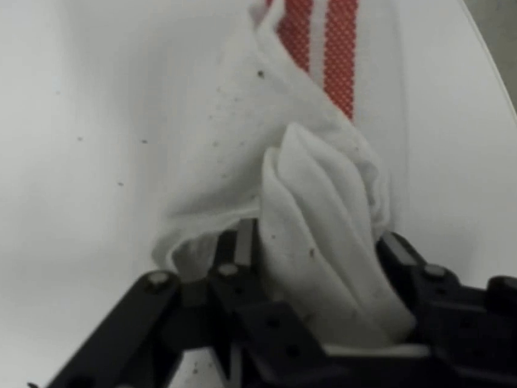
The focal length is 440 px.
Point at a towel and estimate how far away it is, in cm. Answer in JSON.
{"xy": [288, 169], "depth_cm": 14.1}
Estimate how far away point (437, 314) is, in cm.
11.1
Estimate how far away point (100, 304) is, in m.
0.17
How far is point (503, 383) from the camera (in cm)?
7.9
